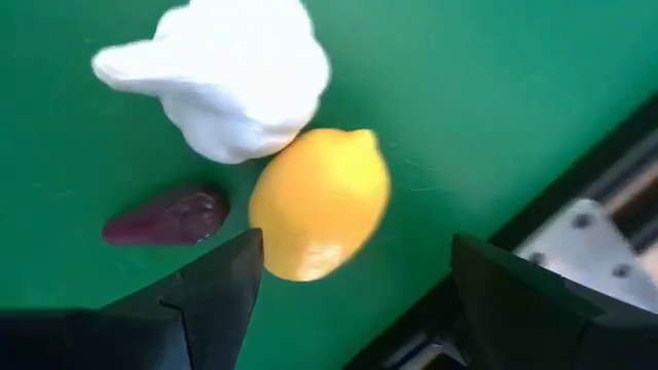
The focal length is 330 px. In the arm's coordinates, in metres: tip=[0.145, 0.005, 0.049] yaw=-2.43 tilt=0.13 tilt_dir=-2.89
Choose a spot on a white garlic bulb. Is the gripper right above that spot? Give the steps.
White garlic bulb: at (227, 76)
Spot straight below the gripper: (357, 227)
Error right in the picture: about -0.039 m
Error up in the picture: about 0.052 m
Picture right, in the arm's axes = (cos(yaw), sin(yaw)) = (cos(-2.43), sin(-2.43)) = (-0.757, -0.653)
Picture up, in the arm's axes = (-sin(yaw), cos(yaw)) = (0.653, -0.757)
Move = error right * picture right + error up * picture up = -0.039 * (-0.757, -0.653) + 0.052 * (0.653, -0.757) = (0.063, -0.014) m
New position = tip + move = (0.145, 0.005) + (0.063, -0.014) = (0.208, -0.009) m
Length of the move = sqrt(0.063^2 + (-0.014)^2) = 0.065 m
Lined up (within 0.02 m)? 0.065 >= 0.02, so no
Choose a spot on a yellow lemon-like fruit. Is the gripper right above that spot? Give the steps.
Yellow lemon-like fruit: at (320, 200)
Spot straight below the gripper: (357, 227)
Error right in the picture: about -0.013 m
Error up in the picture: about 0.011 m
Picture right, in the arm's axes = (cos(yaw), sin(yaw)) = (cos(-2.43), sin(-2.43)) = (-0.757, -0.653)
Picture up, in the arm's axes = (-sin(yaw), cos(yaw)) = (0.653, -0.757)
Move = error right * picture right + error up * picture up = -0.013 * (-0.757, -0.653) + 0.011 * (0.653, -0.757) = (0.017, 0.000) m
New position = tip + move = (0.145, 0.005) + (0.017, 0.000) = (0.162, 0.005) m
Length of the move = sqrt(0.017^2 + 0.000^2) = 0.017 m
Lined up (within 0.02 m)? 0.017 < 0.02, so yes
